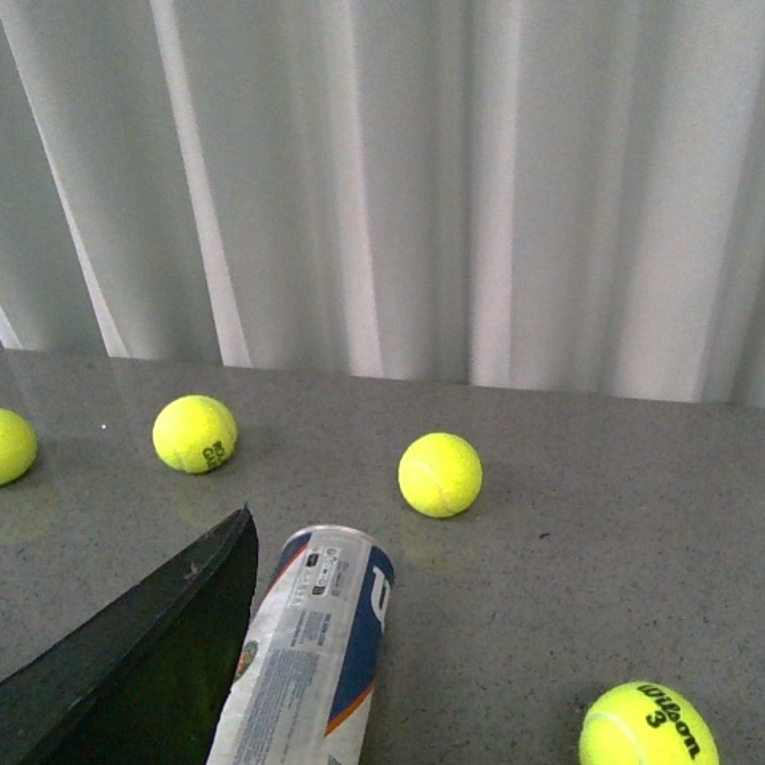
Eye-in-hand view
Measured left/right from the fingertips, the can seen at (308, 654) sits 8.9 cm to the left.
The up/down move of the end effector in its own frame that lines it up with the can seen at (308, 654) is 22.0 cm down.
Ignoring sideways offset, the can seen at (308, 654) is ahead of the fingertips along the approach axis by 14.4 cm.
